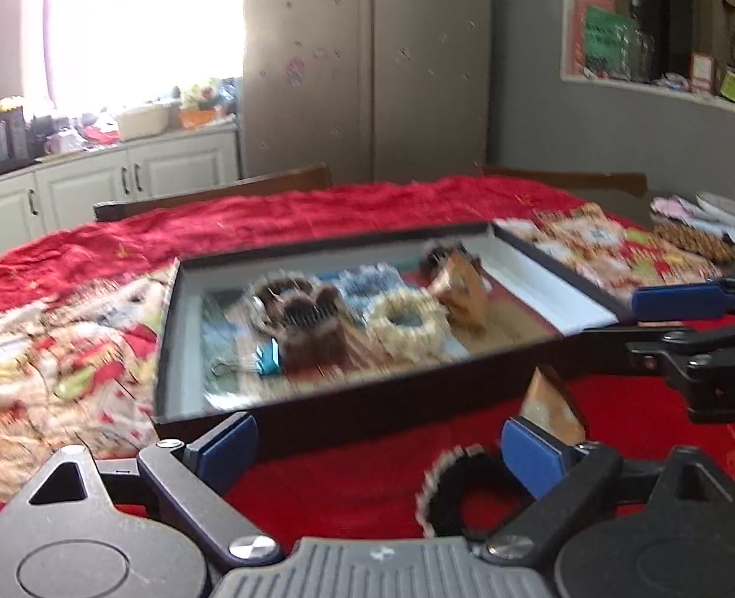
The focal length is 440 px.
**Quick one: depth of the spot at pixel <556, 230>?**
around 541mm

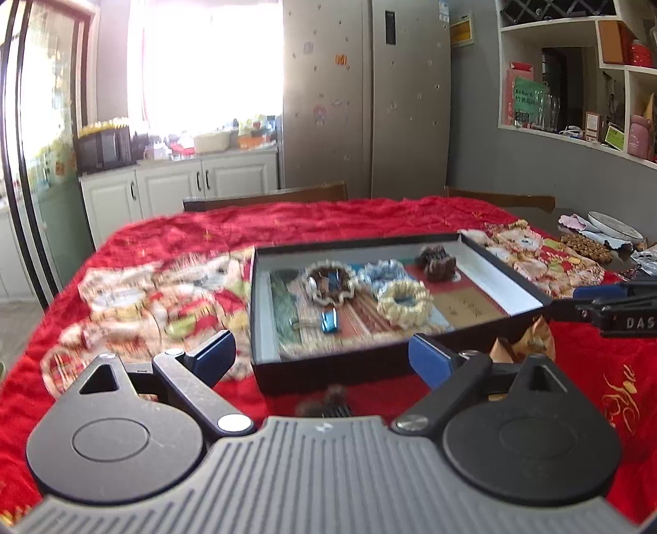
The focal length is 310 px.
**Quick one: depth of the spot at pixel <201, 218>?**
around 590mm

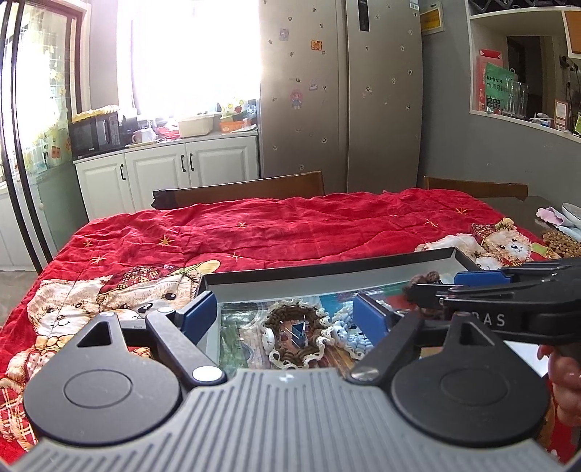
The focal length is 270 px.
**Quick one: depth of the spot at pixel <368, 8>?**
around 1015mm

